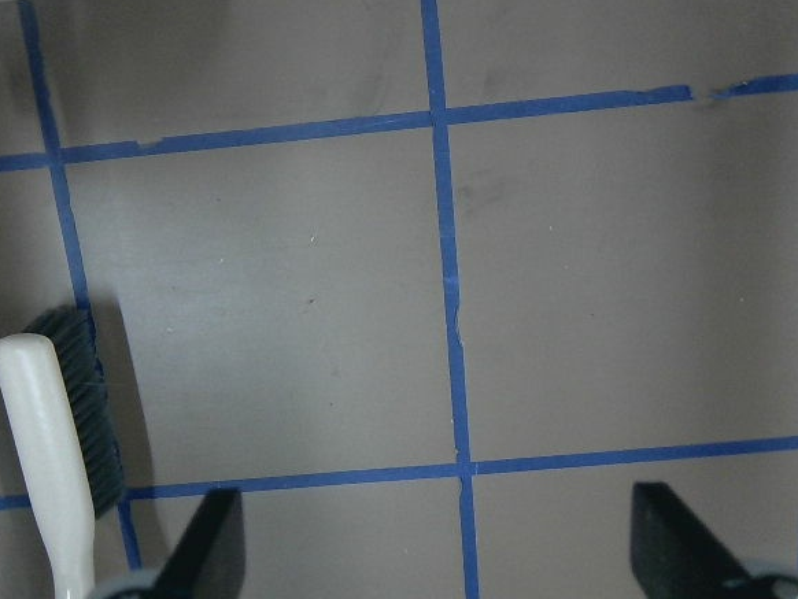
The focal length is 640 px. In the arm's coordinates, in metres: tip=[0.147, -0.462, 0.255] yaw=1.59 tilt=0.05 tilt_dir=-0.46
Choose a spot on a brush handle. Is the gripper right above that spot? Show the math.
Brush handle: pixel (26, 365)
Spot straight below the gripper: (417, 301)
Offset right in the picture ≈ -0.230 m
Offset up in the picture ≈ -0.023 m
Picture right, in the arm's axes = (cos(yaw), sin(yaw)) = (cos(1.59), sin(1.59)) = (-0.019, 1.000)
Picture up, in the arm's axes = (-sin(yaw), cos(yaw)) = (-1.000, -0.019)
Move = offset right * picture right + offset up * picture up = -0.230 * (-0.019, 1.000) + (-0.023) * (-1.000, -0.019) = (0.027, -0.230) m
Target = tip + move = (0.147, -0.462) + (0.027, -0.230) = (0.174, -0.692) m
Length of the move = sqrt(0.027^2 + (-0.230)^2) = 0.232 m
Lined up (within 0.02 m)? 0.232 >= 0.02, so no
